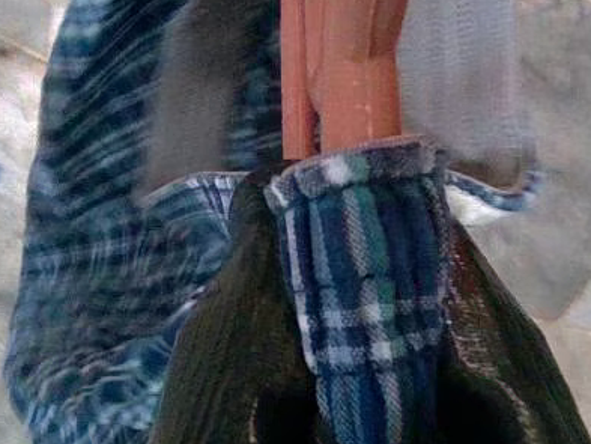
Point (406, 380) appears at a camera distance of 5.9 cm.
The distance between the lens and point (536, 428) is 5.8 cm.
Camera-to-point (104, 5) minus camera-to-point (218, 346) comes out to 9.9 cm.
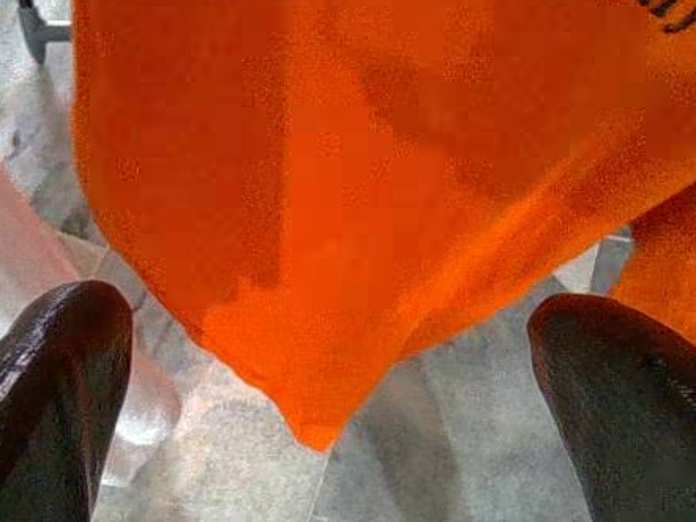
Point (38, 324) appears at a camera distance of 7.7 cm.
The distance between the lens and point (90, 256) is 69.6 cm.
